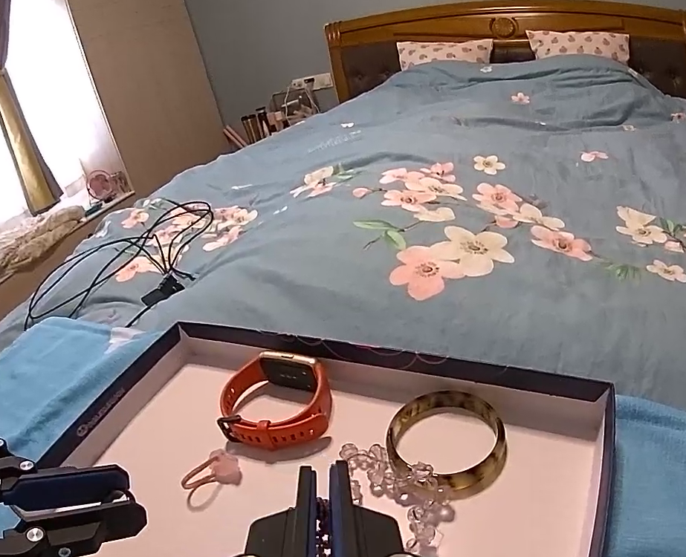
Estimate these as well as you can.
Query: Tell me the distance between the camera and the surface at column 135, row 126. No need to be exact. Say it as you would aloud.
Result: two hundred thirty-three centimetres
Query: How far away does the surface at column 199, row 115 sit from the point where this was shot? No need to be exact. Say it as you would aloud.
Result: two hundred seventy-two centimetres
Query: Depth estimate for the surface at column 285, row 125, please. No need to be exact. Say it as you would aloud.
Result: two hundred forty-six centimetres
Query: From the camera, how far is the surface at column 188, row 335? No need to be exact. Say it as you would aloud.
Result: thirty-three centimetres
